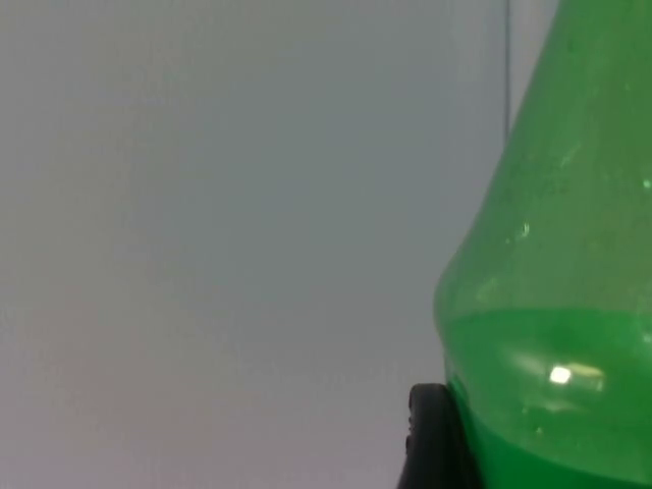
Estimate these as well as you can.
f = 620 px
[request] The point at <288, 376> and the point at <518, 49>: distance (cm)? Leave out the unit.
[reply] 19.4
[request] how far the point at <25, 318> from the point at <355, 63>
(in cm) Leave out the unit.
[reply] 17.3
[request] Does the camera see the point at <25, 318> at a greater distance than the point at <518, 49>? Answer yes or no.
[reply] No
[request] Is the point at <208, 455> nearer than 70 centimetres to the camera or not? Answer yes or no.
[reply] Yes
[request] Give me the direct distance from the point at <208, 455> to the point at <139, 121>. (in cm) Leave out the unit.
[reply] 15.3
